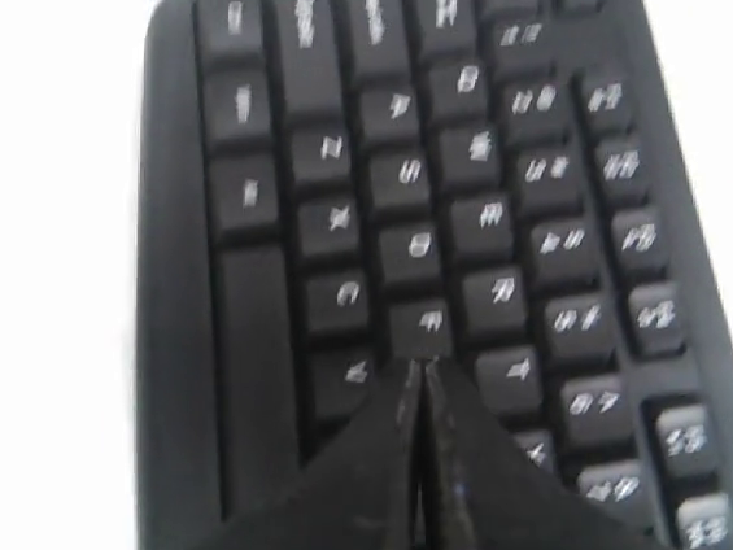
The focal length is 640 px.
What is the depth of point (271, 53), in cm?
16.9
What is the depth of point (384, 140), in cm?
16.2
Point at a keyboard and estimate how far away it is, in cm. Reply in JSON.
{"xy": [252, 363], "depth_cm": 14.8}
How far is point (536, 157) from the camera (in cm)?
16.2
